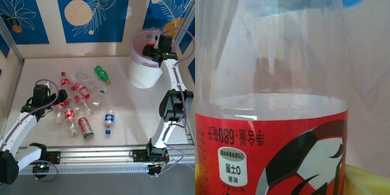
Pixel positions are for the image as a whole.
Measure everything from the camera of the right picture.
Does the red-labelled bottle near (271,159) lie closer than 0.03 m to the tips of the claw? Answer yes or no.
No
